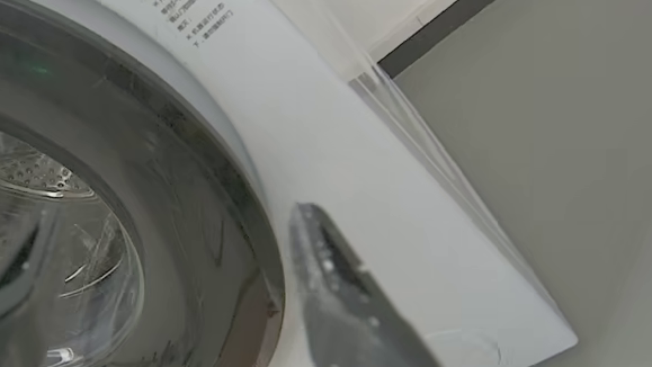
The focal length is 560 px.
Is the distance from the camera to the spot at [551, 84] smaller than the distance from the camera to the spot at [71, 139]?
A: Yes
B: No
B: No
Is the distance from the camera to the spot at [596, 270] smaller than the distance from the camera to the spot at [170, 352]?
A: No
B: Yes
A: No
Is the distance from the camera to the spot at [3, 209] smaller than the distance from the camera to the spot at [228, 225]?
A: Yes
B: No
B: No
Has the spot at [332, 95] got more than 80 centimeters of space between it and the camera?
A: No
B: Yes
A: No
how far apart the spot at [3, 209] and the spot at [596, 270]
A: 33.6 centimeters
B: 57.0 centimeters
B: 57.0 centimeters
